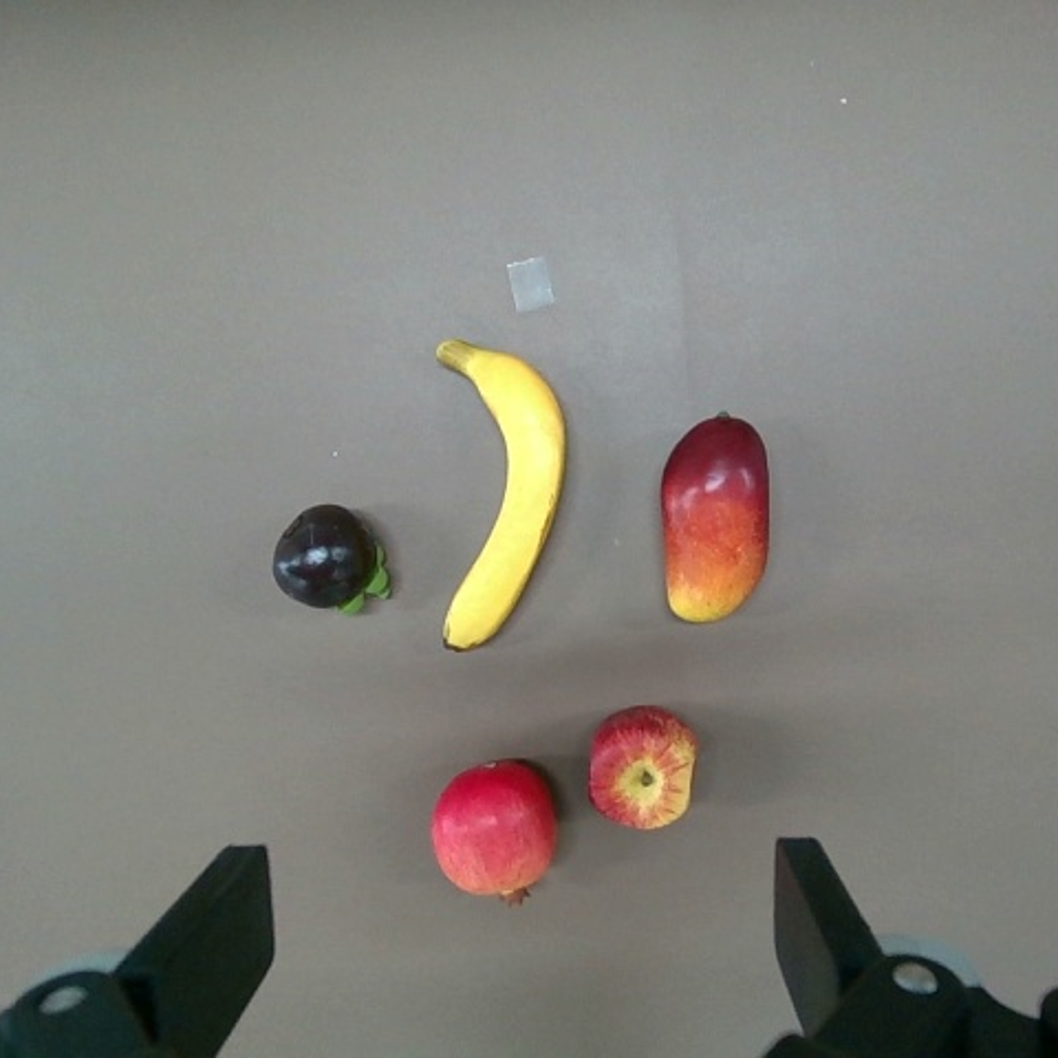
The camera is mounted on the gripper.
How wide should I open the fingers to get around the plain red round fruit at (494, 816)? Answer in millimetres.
My estimate is 75 mm.
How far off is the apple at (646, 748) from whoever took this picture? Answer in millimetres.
Looks like 493 mm.
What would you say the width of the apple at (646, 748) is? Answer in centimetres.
5.8 cm or so.
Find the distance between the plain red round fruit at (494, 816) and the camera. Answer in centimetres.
That's 50.2 cm.
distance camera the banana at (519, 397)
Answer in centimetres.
Approximately 50.7 cm.
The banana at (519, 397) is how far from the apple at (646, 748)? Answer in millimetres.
I get 218 mm.
